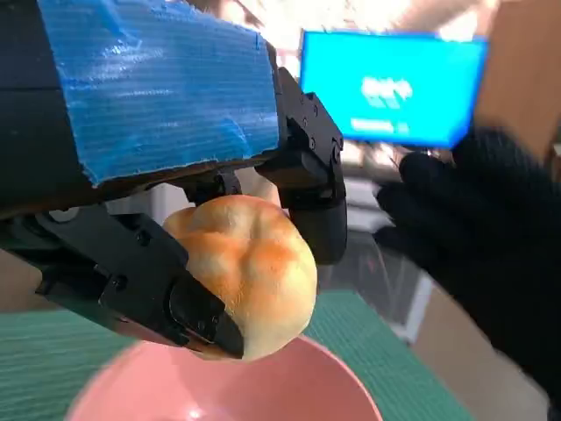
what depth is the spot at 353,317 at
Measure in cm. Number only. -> 48.5
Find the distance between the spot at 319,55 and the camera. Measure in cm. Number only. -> 104.7
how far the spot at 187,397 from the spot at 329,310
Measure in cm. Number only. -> 25.2
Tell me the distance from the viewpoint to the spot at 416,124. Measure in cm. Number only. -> 104.3
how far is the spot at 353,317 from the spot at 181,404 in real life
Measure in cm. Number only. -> 27.3
